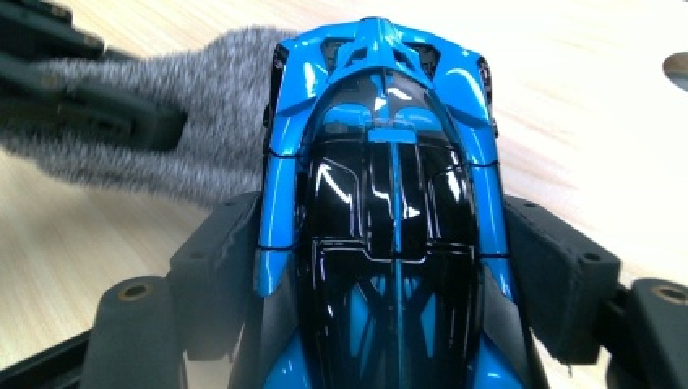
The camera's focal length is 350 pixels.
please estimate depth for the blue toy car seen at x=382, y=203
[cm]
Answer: 7.4cm.
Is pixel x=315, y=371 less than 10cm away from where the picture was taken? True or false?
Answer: True.
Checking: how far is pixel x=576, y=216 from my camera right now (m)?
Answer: 0.187m.
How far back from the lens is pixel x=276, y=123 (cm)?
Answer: 8.4cm.
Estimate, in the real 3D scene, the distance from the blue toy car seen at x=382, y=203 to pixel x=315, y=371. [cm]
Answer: 3.6cm.
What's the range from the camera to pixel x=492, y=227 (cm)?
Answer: 8.1cm.
